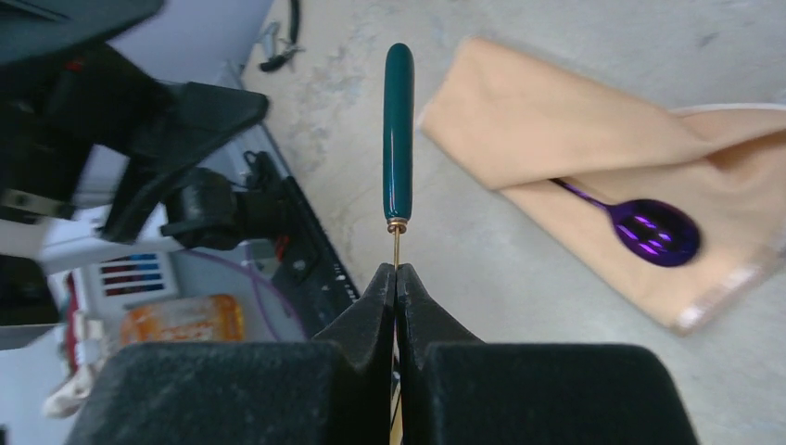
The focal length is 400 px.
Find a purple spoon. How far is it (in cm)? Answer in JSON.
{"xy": [656, 231], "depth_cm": 24.5}
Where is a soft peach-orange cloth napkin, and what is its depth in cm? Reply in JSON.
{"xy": [527, 122], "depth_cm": 29.7}
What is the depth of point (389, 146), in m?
0.131
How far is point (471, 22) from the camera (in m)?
0.355
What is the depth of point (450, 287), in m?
0.380
